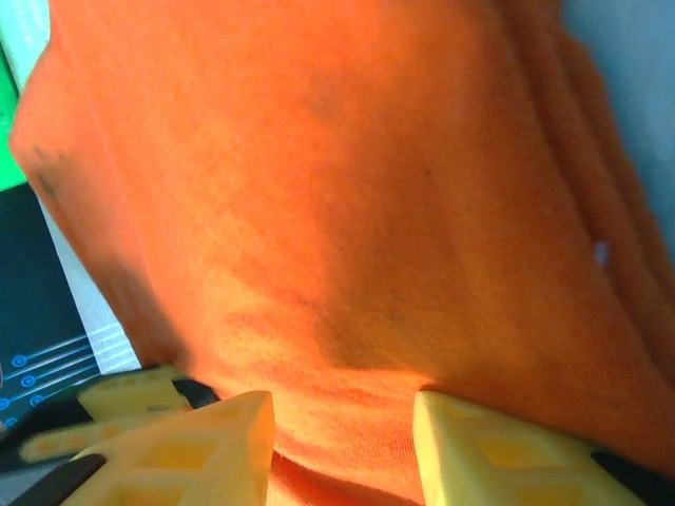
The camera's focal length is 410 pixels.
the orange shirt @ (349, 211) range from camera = 0.100 m.
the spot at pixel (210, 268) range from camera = 0.146 m.
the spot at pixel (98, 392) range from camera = 0.191 m.
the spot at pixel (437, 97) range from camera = 0.077 m.
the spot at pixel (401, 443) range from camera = 0.104 m.
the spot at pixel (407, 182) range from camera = 0.088 m.
